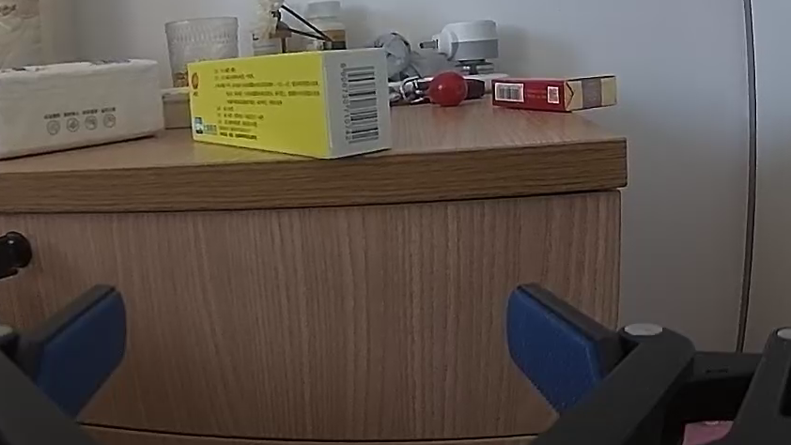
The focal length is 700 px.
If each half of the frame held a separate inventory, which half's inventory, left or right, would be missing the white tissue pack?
right
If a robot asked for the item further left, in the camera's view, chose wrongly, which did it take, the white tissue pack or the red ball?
the red ball
